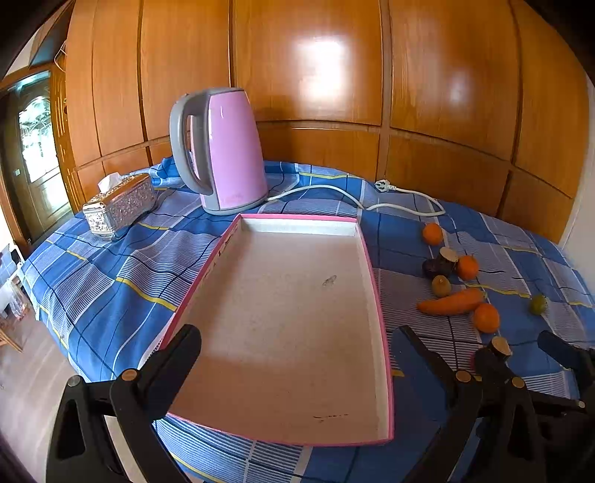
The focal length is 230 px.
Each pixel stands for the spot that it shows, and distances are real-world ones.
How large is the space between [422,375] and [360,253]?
22.9 cm

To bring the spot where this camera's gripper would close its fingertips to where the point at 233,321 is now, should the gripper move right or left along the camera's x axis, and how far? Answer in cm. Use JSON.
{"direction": "left", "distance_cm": 6.2}

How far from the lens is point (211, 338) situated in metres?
0.200

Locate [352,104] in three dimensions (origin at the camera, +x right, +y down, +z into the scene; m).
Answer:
(0.131, -0.354, 0.427)

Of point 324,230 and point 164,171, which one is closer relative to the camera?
point 324,230

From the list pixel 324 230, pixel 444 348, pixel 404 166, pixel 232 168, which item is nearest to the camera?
pixel 444 348

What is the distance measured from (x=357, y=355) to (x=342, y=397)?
0.143 ft

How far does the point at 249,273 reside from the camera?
0.914ft

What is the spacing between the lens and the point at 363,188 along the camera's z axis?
19.03 inches

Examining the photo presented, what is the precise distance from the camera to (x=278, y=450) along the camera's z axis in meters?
0.125

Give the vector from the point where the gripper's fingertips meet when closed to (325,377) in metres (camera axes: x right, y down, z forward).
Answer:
(0.025, 0.064, 0.041)

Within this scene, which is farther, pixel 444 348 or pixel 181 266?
pixel 181 266

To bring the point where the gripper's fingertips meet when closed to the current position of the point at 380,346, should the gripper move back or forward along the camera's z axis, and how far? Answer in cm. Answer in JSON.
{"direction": "forward", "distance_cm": 3.9}

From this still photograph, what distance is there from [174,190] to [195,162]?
24.2 centimetres

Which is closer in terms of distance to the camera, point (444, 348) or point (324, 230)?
point (444, 348)

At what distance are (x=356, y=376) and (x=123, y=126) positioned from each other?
100.2 cm

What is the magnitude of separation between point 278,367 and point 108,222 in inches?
17.55

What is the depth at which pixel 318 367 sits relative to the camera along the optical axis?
17.9cm

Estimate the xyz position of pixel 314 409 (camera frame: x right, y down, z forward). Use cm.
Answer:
(1.5, 11.6, 14.8)

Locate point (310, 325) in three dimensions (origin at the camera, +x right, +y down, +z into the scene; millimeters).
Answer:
(14, 65, 216)

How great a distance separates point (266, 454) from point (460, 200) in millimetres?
647

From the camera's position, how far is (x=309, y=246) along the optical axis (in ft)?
1.052

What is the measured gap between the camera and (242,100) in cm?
32.3

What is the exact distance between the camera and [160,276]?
0.891 ft

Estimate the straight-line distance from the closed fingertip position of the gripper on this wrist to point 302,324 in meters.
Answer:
0.091

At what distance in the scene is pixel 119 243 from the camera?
36.3 centimetres

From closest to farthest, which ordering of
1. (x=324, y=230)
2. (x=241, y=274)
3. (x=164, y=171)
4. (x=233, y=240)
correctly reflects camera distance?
(x=241, y=274), (x=233, y=240), (x=324, y=230), (x=164, y=171)
